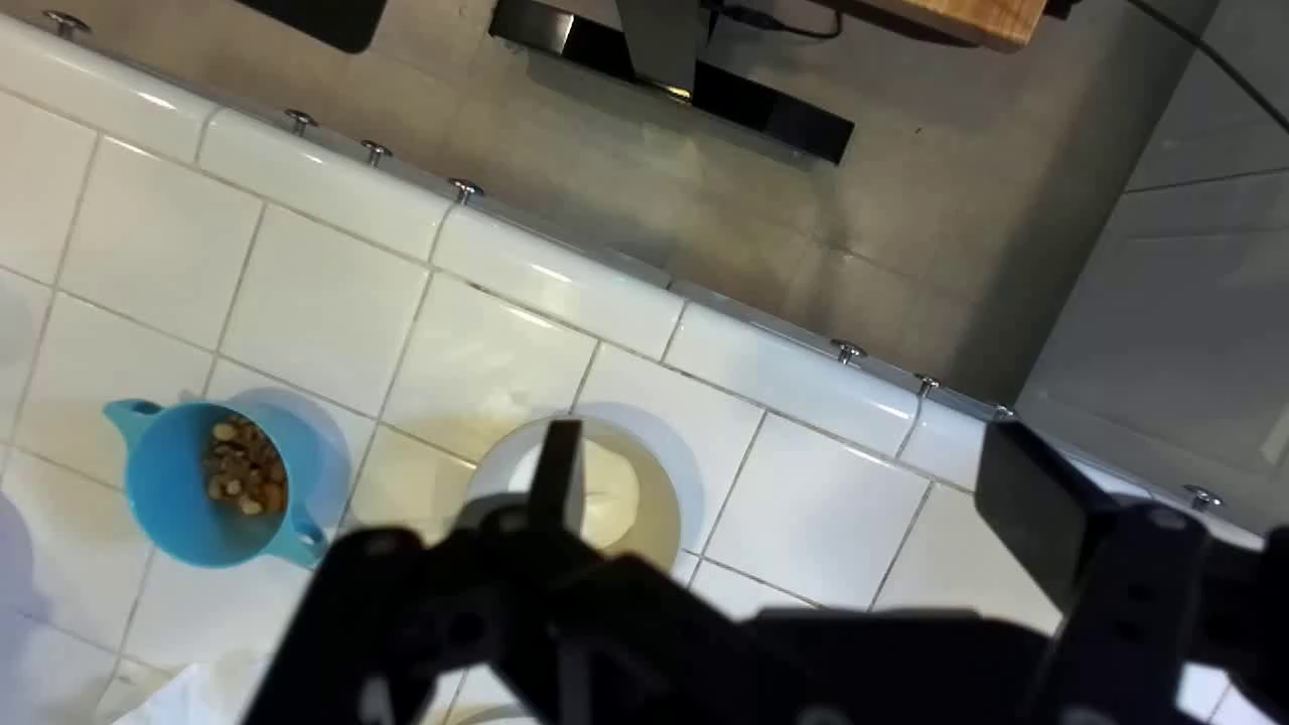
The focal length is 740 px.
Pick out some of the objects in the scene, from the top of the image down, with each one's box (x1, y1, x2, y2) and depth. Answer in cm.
1. black metal stand: [489, 0, 854, 164]; 121.6 cm
2. blue bowl: [104, 400, 327, 568]; 43.7 cm
3. white bowl: [467, 416, 680, 572]; 45.8 cm
4. brown nut: [263, 483, 285, 514]; 46.6 cm

